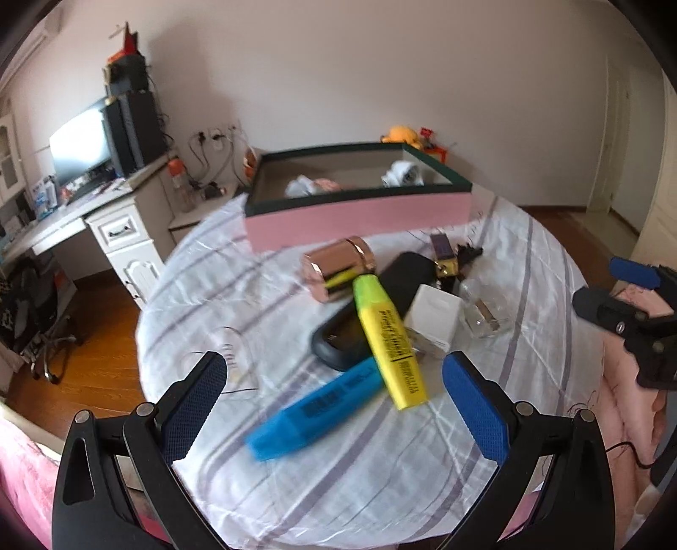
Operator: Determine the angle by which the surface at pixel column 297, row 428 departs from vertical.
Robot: 70 degrees
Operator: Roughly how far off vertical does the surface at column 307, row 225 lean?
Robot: 2 degrees
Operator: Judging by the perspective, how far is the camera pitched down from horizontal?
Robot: 41 degrees
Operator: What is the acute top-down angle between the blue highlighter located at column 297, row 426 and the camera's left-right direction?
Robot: 39 degrees
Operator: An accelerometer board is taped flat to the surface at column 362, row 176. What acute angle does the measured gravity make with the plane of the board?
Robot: 88 degrees
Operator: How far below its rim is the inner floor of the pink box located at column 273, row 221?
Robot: 50 mm
